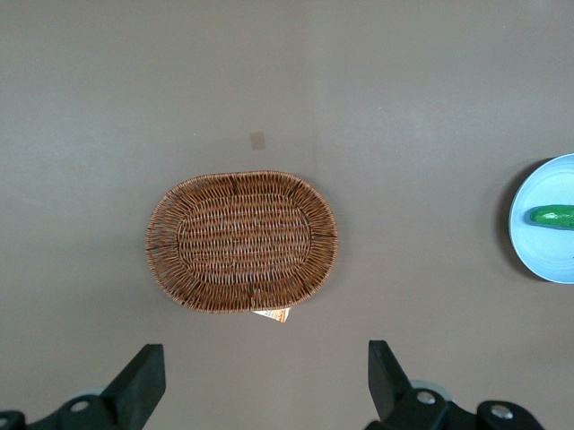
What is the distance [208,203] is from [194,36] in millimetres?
264

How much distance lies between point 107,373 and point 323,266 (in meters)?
0.43

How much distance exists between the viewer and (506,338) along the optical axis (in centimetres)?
62.1

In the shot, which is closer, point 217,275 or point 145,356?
point 145,356

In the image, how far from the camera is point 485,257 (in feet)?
1.98

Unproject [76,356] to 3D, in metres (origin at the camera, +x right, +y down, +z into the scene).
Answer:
(-0.370, 0.239, 0.600)

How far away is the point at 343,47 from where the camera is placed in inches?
21.62

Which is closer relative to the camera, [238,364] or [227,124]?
[227,124]

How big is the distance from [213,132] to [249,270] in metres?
0.23

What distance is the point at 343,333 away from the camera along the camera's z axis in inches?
24.12

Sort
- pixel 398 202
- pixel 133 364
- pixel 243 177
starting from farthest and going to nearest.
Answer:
pixel 398 202 → pixel 243 177 → pixel 133 364

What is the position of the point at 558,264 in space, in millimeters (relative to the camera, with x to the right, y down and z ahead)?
(462, 78, 595)

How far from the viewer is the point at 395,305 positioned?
0.61 metres

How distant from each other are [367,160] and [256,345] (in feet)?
1.22

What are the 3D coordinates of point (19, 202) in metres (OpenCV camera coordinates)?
(-0.444, -0.029, 0.568)

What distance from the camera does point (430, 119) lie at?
0.57m

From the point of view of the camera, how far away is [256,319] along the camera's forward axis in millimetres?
602

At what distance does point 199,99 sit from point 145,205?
0.19m

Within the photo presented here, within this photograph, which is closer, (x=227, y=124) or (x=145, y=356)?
(x=145, y=356)

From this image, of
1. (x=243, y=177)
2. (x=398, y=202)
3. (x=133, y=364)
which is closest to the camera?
(x=133, y=364)

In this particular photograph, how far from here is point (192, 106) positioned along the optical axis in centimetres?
55.6

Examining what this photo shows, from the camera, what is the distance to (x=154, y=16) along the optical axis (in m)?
0.54

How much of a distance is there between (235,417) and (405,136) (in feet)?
1.90
